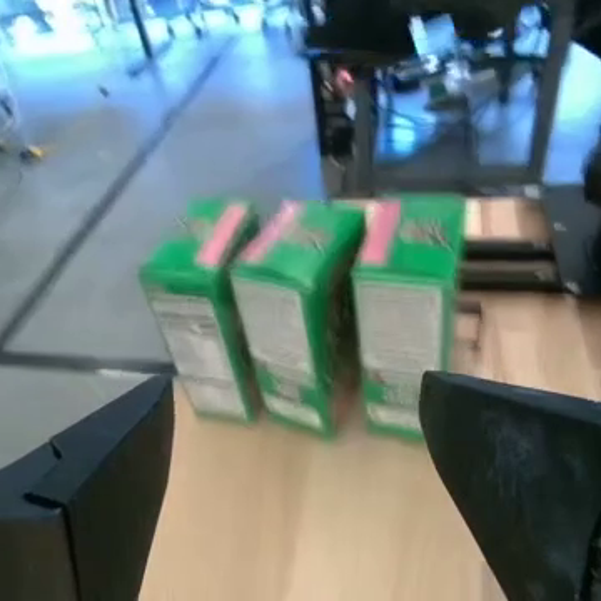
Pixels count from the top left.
Q: Is the green box at <294, 264> within a radius of 70mm around the gripper fingertips? Write 1 for yes and 0 for no.
A: 0
